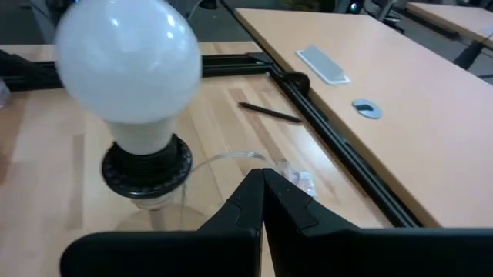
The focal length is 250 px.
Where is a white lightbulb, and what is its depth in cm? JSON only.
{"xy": [129, 58], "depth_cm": 8.9}
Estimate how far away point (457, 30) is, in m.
1.353
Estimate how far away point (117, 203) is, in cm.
33.8
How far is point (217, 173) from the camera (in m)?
0.402
